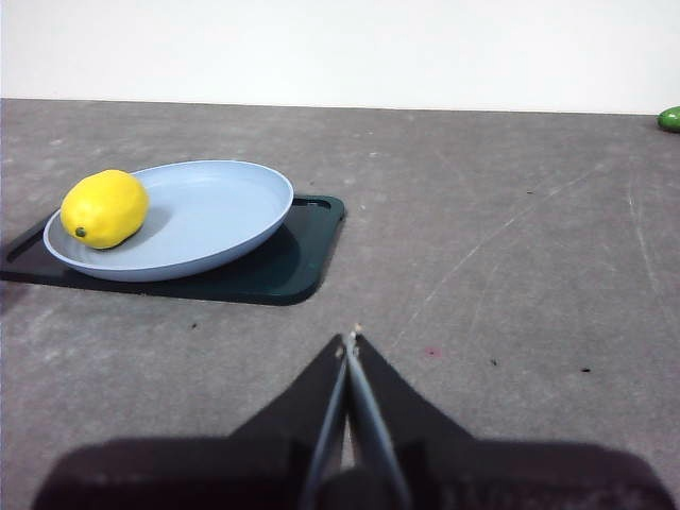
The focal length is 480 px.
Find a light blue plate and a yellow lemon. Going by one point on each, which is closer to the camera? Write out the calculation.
Light blue plate: pixel (219, 211), depth ≈ 43.7 cm
Yellow lemon: pixel (104, 207), depth ≈ 36.7 cm
Depths: 36.7 < 43.7
Answer: yellow lemon
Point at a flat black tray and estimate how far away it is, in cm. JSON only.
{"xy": [293, 256], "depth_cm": 38.2}
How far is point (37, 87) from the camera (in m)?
0.823
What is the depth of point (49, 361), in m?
0.299
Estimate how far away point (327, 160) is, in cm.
56.5
